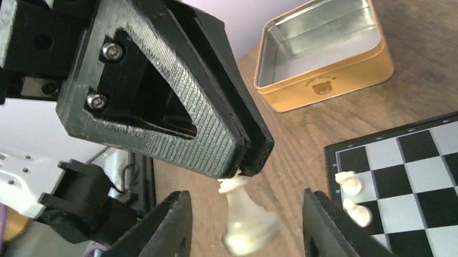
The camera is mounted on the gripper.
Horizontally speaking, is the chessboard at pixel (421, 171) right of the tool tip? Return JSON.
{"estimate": true}

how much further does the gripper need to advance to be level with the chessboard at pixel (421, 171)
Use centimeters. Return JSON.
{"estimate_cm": 14.9}

